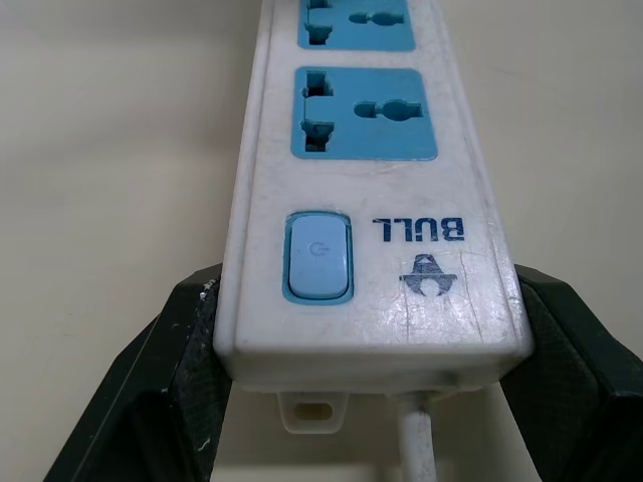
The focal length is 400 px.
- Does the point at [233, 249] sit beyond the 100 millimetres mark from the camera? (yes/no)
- no
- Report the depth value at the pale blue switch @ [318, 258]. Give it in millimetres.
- 75 millimetres
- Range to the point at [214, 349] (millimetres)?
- 71 millimetres
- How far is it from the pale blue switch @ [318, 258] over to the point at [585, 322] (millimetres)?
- 47 millimetres
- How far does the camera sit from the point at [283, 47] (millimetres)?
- 111 millimetres
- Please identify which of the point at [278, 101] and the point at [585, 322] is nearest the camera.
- the point at [585, 322]
